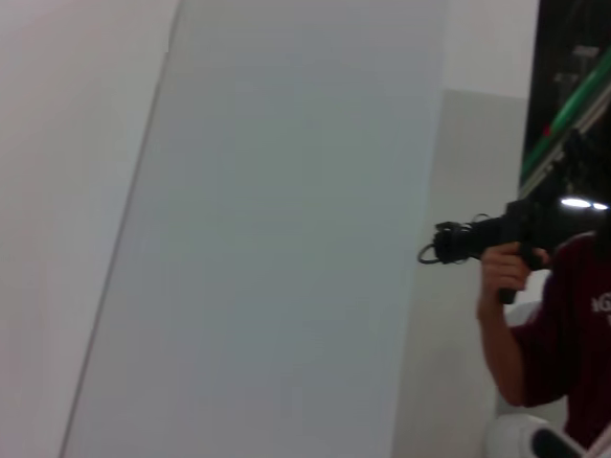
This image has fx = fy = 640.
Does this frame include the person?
yes
